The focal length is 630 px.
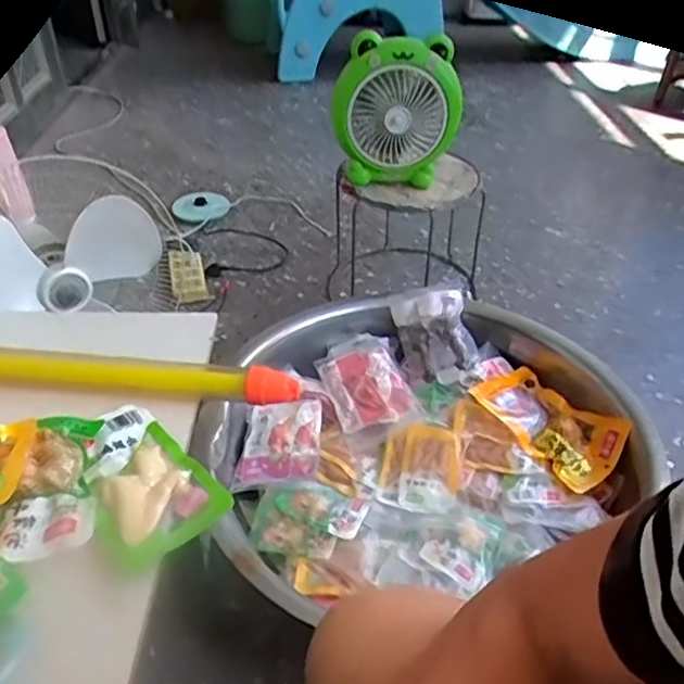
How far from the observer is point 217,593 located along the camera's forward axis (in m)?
0.867

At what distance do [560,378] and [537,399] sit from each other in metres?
0.094

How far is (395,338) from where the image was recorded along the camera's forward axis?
1131mm

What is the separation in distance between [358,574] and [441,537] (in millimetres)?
119

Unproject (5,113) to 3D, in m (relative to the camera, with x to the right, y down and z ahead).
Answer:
(-1.052, -0.716, 1.977)

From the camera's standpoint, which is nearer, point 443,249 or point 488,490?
point 488,490

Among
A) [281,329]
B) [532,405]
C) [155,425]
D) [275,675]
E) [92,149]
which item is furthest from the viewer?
[92,149]

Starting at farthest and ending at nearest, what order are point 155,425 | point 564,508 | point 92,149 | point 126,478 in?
point 92,149
point 564,508
point 155,425
point 126,478

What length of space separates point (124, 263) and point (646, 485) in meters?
0.910

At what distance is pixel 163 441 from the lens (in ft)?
1.586

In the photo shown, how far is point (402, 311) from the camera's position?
1124mm

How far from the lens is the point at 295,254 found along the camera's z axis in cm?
160.1

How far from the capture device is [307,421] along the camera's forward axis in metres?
1.009

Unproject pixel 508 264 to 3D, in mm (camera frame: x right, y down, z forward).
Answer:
(406, -189, 1540)

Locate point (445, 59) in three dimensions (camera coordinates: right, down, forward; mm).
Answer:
(186, -508, 1134)

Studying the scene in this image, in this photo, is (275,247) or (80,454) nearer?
(80,454)

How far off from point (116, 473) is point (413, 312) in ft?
2.424

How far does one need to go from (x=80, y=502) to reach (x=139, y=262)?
0.723 m

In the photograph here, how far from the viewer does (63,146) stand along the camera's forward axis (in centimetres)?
207.0

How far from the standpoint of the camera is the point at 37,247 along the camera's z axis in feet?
3.474

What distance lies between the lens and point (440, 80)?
1.169 metres

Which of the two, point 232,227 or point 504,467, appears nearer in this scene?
point 504,467

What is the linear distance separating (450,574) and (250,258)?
100.5 centimetres
